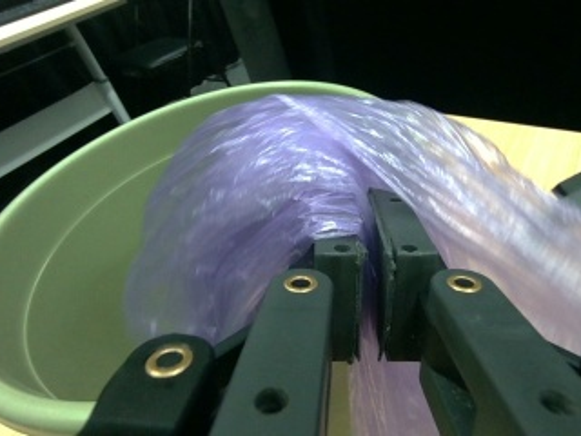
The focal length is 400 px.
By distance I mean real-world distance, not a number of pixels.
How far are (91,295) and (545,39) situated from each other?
101.7 cm

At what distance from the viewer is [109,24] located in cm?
193.7

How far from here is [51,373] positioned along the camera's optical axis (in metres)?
0.188

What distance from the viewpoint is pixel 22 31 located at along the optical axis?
1.344m

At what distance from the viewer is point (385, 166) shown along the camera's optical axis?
13.6 centimetres

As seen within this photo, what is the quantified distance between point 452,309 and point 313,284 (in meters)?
0.026

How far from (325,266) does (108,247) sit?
215 millimetres

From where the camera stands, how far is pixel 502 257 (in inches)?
4.30

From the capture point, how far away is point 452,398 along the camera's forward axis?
6.6 cm

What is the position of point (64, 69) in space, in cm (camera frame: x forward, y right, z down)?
(189.3, -102.6, -67.7)

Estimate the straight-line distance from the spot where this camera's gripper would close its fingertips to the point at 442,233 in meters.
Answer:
0.026

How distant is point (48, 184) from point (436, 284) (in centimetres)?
23.6

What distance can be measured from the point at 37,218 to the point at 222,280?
0.155 metres

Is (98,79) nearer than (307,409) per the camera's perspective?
No

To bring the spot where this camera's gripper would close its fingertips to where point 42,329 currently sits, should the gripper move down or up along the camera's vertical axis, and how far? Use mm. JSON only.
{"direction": "down", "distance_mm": 47}

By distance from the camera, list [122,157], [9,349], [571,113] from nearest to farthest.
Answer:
1. [9,349]
2. [122,157]
3. [571,113]

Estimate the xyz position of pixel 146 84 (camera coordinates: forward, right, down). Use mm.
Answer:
(2065, -724, -676)

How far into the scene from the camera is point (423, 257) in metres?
0.078

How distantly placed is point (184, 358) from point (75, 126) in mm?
2076

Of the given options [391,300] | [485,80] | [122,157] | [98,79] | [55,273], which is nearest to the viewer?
[391,300]

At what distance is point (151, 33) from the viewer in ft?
6.842

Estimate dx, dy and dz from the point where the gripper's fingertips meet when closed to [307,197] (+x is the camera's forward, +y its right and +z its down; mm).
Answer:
(7, -15, -14)

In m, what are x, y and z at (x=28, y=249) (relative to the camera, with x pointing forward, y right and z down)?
(0.219, -0.137, 0.017)

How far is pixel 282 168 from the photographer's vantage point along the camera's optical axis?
136mm

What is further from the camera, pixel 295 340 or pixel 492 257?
pixel 492 257

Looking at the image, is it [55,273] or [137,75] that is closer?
[55,273]

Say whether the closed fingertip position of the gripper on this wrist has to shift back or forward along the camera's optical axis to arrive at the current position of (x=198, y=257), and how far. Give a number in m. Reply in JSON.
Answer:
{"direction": "forward", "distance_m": 0.025}
